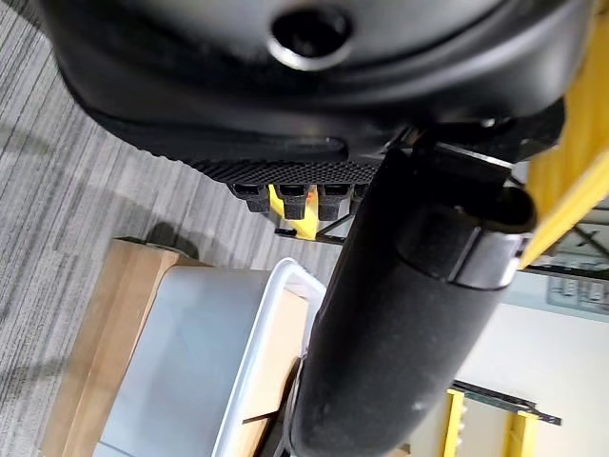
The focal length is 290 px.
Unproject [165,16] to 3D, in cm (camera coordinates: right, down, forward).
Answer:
(-2.1, -3.1, 3.9)

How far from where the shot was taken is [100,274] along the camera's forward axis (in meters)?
0.640

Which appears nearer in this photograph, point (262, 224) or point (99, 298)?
point (99, 298)

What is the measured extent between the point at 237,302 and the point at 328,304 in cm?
47.4

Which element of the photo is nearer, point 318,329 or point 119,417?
point 318,329

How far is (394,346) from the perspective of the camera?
6.3 cm

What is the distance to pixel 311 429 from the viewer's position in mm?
79

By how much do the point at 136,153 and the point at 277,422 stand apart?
698mm

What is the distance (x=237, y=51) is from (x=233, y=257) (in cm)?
105.2

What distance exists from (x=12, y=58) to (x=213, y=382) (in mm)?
628

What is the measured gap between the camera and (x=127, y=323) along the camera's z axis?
0.596 meters

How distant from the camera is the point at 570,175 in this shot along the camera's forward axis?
0.546 metres

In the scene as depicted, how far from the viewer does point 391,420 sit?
7.2 cm

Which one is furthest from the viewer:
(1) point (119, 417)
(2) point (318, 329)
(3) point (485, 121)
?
(1) point (119, 417)

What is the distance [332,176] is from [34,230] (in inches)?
26.60

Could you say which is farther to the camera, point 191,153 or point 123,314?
point 123,314

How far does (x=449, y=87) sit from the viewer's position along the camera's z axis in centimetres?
4.3

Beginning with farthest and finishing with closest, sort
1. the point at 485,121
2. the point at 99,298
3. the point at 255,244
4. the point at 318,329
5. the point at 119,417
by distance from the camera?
the point at 255,244 > the point at 99,298 > the point at 119,417 > the point at 318,329 > the point at 485,121

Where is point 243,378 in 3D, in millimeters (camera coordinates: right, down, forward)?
(-115, 215, 452)

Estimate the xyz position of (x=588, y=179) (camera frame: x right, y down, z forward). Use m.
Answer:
(0.458, -0.105, 0.475)

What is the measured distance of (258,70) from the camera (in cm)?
4.4

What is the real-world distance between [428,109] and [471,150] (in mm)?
13

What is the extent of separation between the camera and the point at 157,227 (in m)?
0.749
